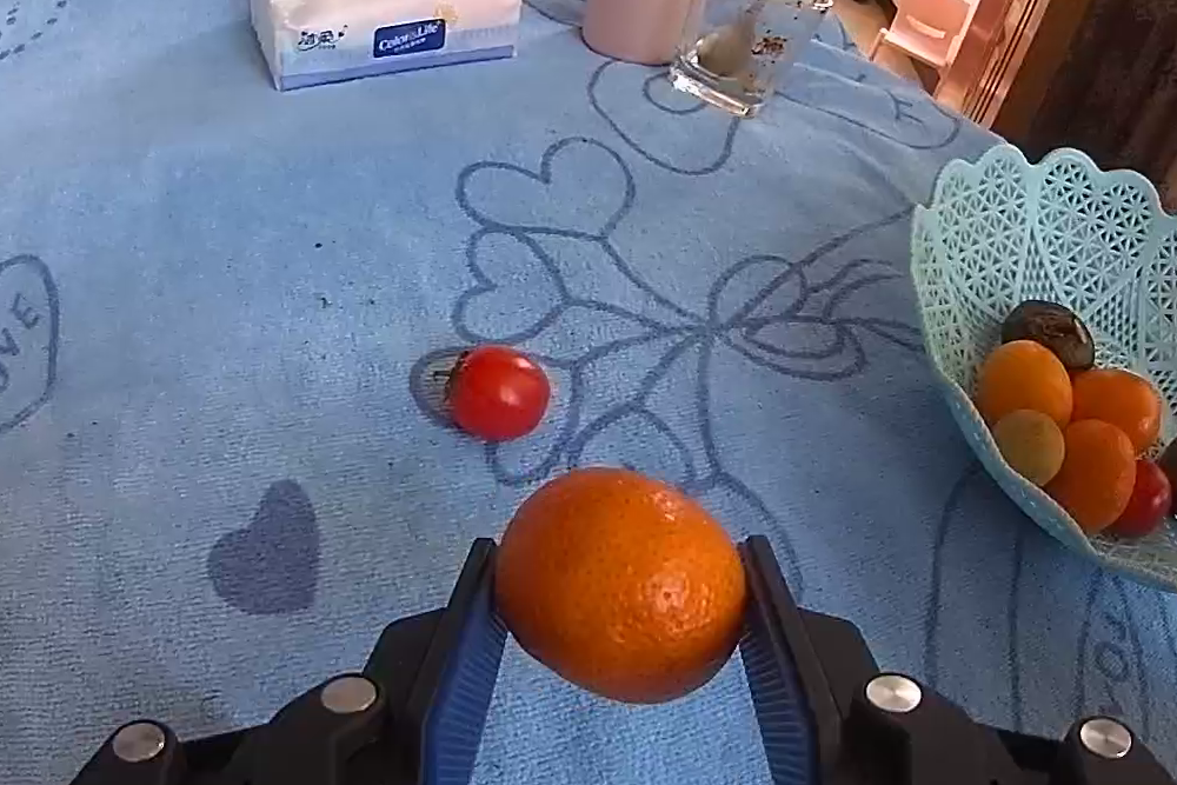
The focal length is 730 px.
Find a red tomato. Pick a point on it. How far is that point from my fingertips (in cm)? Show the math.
Where the fingertips would meet: at (619, 560), depth ≈ 13.1 cm
Red tomato: at (499, 388), depth ≈ 19.2 cm
Ahead = object depth - fingertip depth = 19.2 - 13.1 = 6.1 cm
Right of the fingertips ≈ -3.2 cm
Down from the fingertips ≈ -3.0 cm
Total distance = sqrt(ahead^2 + right^2 + down^2) = sqrt(6.1^2 + (-3.2)^2 + (-3.0)^2) = 7.5 cm
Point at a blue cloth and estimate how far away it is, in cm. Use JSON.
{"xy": [61, 437], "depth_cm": 16.4}
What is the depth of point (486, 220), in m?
0.261
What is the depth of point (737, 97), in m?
0.367
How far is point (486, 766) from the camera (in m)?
0.144
